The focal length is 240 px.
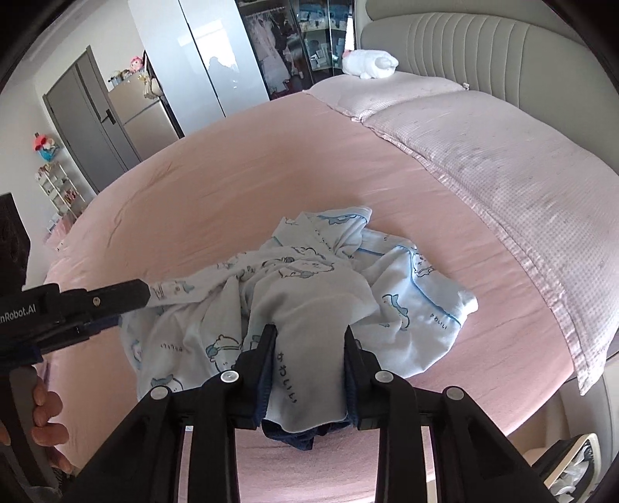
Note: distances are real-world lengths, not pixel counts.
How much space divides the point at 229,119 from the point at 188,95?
0.905 meters

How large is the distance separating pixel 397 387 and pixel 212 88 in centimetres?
206.3

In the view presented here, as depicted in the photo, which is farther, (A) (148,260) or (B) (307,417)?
(A) (148,260)

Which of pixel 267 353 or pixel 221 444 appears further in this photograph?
pixel 267 353

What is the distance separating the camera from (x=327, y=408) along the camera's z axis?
80 mm

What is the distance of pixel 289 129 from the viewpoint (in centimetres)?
61.5

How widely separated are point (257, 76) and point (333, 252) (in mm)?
1889

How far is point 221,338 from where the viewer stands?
0.128 metres

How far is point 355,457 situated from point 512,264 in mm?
258

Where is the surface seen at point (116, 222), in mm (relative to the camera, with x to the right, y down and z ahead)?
(-620, -148, 566)

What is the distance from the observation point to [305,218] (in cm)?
30.3

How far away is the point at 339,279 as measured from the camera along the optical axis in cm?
13.2

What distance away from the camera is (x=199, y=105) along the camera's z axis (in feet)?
4.601

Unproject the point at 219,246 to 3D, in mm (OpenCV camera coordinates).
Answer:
(-139, -34, 346)

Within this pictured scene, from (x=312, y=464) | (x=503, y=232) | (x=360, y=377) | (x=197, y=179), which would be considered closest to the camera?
(x=360, y=377)

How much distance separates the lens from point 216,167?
0.559 m

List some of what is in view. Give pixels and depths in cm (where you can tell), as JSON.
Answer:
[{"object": "grey door", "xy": [85, 116]}, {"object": "light blue pyjama garment", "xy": [310, 279], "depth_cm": 12.8}, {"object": "dark glass cabinet", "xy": [302, 39]}, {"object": "grey padded headboard", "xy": [445, 43]}, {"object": "white plush toy", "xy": [370, 64]}, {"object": "pink bed sheet", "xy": [240, 186], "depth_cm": 44.9}]

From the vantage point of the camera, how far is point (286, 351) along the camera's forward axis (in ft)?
0.317
